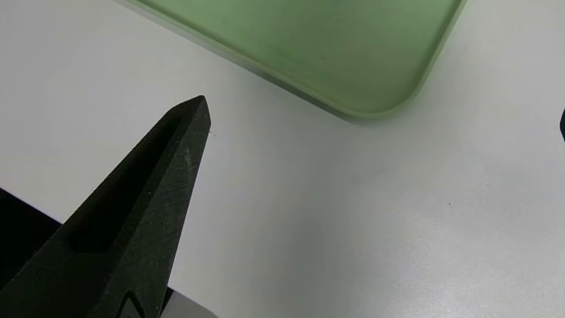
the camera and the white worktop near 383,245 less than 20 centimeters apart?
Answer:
nope
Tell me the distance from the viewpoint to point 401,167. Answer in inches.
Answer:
10.7 inches
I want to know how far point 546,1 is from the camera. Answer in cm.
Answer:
26.0 centimeters
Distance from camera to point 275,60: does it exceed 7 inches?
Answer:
yep
